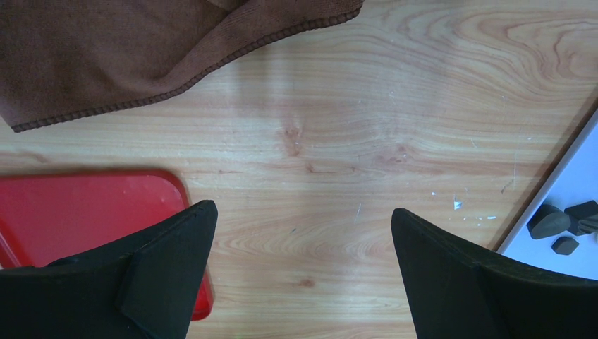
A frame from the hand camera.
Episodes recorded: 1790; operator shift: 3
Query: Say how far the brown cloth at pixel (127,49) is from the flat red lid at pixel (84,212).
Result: ~15.9cm
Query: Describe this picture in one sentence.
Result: A gripper's two dark fingers are over a wood-grain table with a brown cloth, a flat red tray-like object and part of a pale panel with dark pieces on it.
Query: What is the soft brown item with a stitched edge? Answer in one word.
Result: Cloth
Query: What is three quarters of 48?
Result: It is 36
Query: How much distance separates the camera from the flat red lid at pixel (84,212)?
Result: ~27.5cm
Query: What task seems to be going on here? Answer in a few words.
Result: Unclear, perhaps handling items on a table
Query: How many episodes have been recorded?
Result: 1790 episodes
